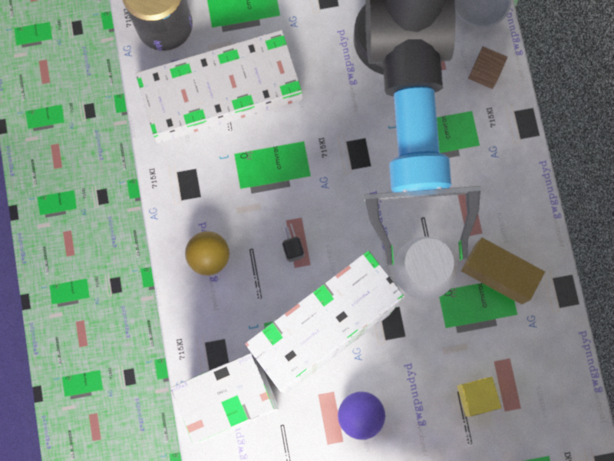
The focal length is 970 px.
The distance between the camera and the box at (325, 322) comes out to 99.0 cm.
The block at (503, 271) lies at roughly 116.2 cm from the camera.
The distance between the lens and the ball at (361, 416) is 112.6 cm.
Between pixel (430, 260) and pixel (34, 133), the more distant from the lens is pixel (34, 133).
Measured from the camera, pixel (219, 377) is 102.5 cm away.
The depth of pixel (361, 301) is 99.3 cm.
